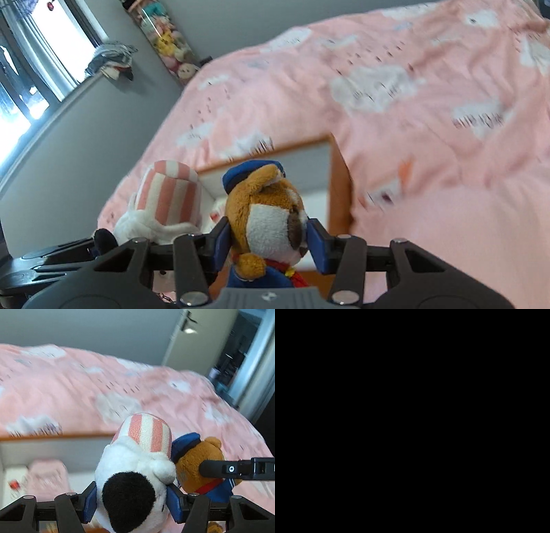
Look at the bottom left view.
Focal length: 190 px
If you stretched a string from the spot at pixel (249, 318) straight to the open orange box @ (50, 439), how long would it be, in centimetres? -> 482.5 centimetres
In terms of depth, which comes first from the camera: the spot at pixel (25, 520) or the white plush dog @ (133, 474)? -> the spot at pixel (25, 520)
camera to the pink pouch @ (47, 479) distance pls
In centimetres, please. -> 33.8 centimetres
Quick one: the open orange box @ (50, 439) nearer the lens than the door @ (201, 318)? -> yes
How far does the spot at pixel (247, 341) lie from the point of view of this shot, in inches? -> 144.0 inches
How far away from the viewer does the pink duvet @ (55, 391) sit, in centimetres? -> 53.3 centimetres
